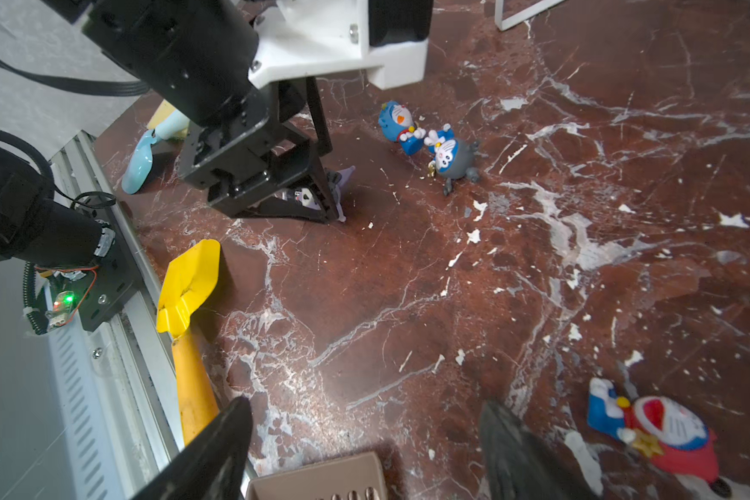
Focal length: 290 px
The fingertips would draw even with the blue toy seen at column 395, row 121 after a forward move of 20.9cm.
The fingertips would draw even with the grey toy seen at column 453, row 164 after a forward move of 16.0cm.
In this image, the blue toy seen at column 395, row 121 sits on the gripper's right.
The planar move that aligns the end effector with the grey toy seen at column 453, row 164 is 7.3cm to the right and 4.0cm up.
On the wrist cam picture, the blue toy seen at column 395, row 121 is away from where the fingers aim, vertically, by 6.4cm up.
